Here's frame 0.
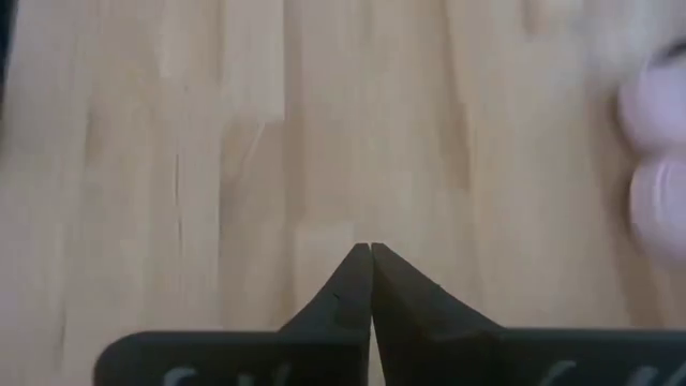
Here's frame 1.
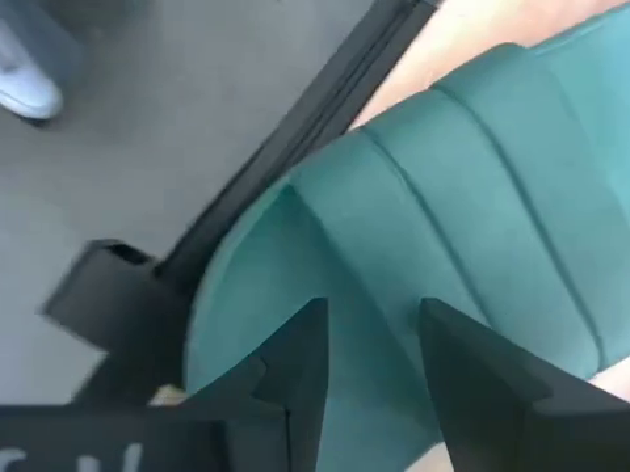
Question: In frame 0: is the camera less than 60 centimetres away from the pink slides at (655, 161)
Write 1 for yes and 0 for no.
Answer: 1

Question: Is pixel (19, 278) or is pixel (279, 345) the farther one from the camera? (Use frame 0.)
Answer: pixel (19, 278)

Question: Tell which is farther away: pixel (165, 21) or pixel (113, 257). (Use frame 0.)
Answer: pixel (165, 21)

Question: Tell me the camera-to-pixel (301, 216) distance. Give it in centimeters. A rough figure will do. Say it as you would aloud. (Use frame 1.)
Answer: thirteen centimetres

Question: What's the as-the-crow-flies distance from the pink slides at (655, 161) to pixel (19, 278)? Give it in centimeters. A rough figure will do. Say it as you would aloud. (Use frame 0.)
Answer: forty-six centimetres

